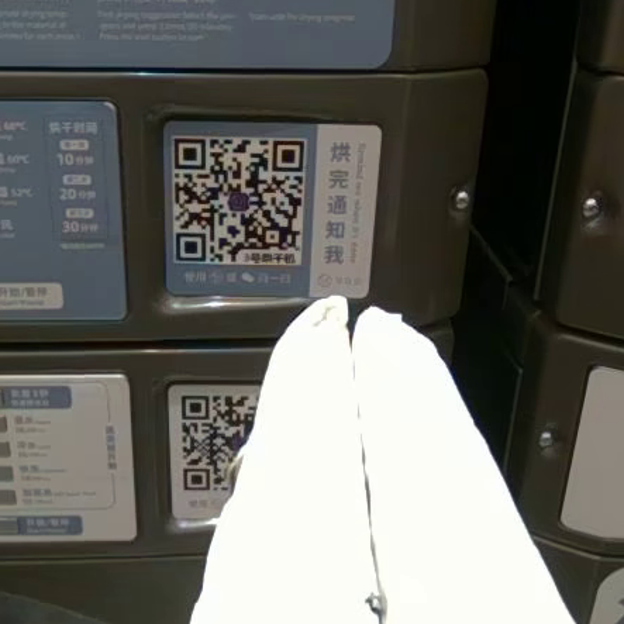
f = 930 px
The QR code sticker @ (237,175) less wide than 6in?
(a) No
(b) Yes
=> b
